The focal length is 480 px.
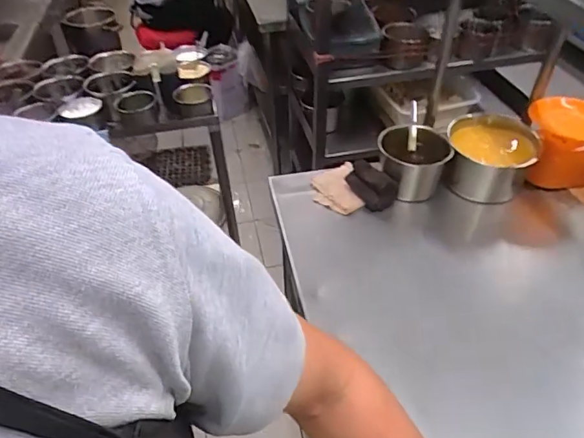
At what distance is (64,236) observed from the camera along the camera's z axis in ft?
0.56

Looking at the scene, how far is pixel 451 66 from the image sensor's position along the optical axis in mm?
1726

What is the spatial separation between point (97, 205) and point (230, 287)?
9.7cm

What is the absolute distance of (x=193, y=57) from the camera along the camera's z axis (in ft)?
5.81

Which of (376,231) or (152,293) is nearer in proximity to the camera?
(152,293)

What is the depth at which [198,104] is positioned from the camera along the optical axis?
1487 millimetres

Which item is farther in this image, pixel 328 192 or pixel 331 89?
pixel 331 89

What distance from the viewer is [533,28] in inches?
67.40

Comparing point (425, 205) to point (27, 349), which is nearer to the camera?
point (27, 349)

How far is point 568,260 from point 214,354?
0.89 meters

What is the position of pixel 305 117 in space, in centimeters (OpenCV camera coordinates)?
(5.8, -44.6, 208.7)

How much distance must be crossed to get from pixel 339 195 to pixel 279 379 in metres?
0.82

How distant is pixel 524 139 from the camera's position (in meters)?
1.04

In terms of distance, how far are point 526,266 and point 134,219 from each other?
3.041 ft

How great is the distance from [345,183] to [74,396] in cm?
99.6

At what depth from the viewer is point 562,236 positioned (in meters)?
1.06

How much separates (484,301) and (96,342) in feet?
2.94

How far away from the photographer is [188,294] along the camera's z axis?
212 mm

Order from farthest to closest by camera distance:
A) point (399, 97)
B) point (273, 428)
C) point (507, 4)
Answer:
point (399, 97)
point (507, 4)
point (273, 428)

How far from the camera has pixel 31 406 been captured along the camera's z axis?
0.16m

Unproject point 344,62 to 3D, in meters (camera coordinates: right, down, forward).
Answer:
(0.180, -0.541, 1.650)

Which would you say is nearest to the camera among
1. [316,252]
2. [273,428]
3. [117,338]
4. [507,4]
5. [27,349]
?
[27,349]

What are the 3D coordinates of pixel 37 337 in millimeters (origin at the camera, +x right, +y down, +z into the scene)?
(-89, 41, 166)
